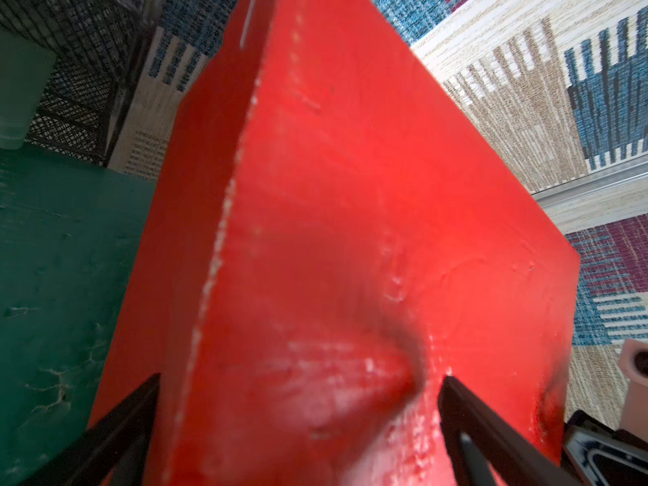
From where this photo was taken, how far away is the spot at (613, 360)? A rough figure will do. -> Depth: 56 centimetres.
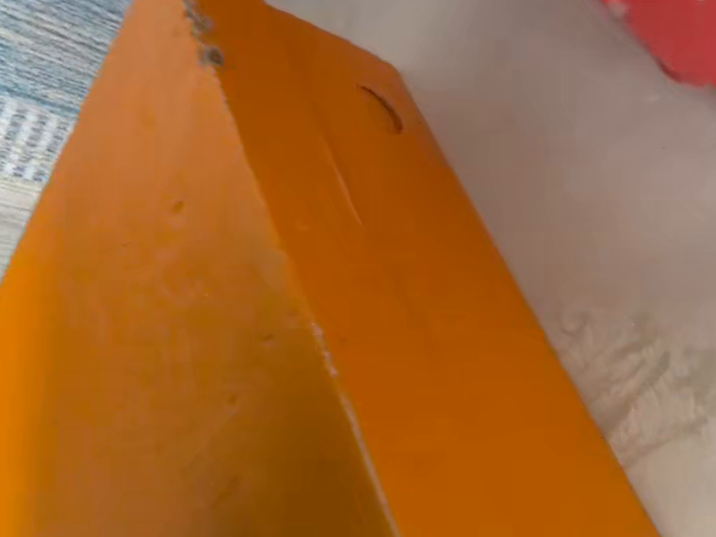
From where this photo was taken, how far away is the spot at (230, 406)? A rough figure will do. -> Depth: 19 centimetres.
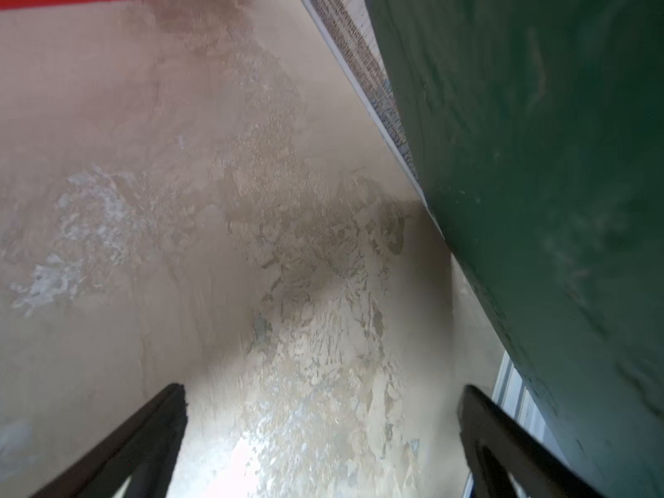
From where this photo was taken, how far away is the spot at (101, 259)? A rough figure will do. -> Depth: 13 centimetres.
